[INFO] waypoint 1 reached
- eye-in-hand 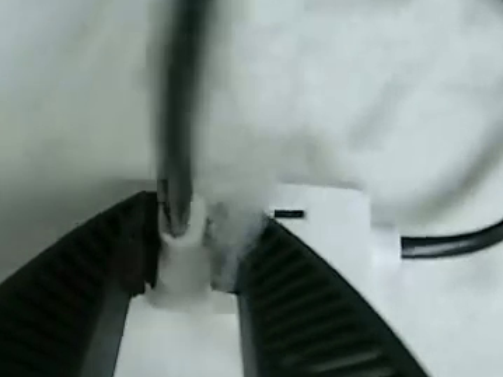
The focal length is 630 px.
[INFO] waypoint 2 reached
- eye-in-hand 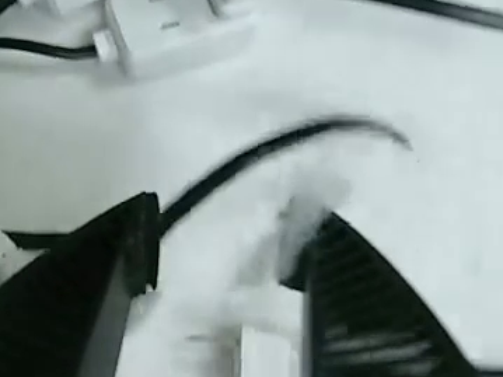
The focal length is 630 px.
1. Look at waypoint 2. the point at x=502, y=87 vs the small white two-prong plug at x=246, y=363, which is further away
The point at x=502, y=87 is deeper.
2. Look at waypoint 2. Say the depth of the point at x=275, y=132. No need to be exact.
22 cm from the camera.
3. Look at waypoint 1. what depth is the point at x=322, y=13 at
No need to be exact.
Around 17 cm.
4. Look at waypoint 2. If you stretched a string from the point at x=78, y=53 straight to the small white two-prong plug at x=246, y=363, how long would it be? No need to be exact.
Close to 12 cm.
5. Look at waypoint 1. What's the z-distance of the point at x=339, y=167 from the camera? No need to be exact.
I'd estimate 16 cm.
